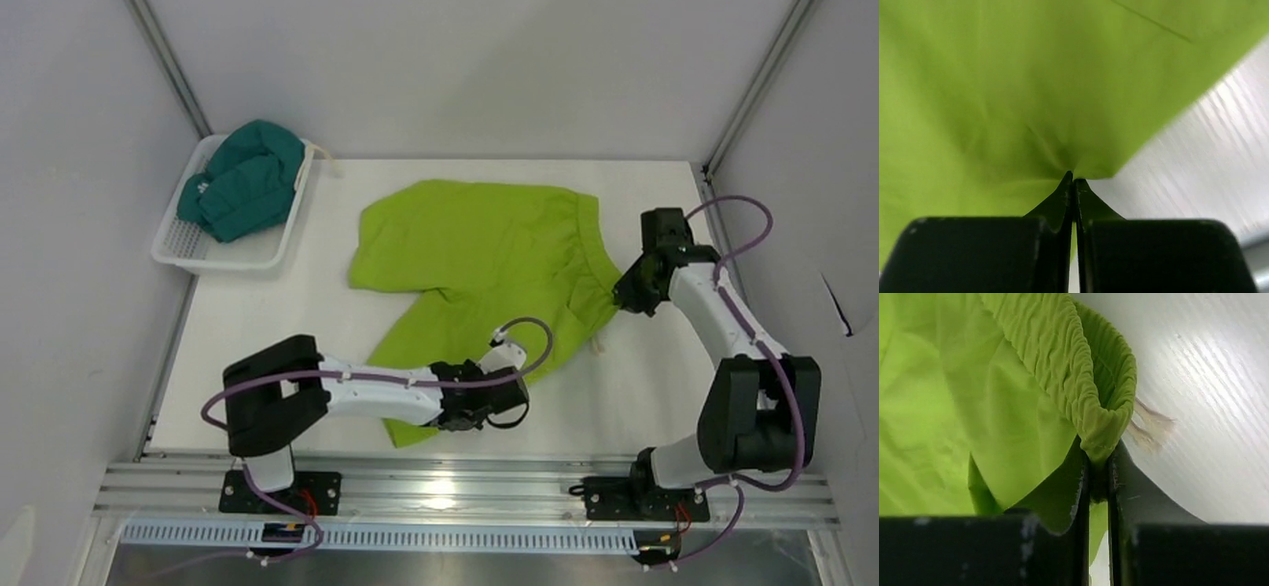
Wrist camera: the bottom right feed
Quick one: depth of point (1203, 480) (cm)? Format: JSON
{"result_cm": 25.4}

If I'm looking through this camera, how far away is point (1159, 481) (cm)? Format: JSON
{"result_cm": 26.5}

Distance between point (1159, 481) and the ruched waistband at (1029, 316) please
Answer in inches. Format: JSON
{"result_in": 5.9}

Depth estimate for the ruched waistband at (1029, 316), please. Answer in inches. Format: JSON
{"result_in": 7.0}

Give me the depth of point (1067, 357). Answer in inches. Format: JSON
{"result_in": 6.3}

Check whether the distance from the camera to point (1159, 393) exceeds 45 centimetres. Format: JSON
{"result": false}

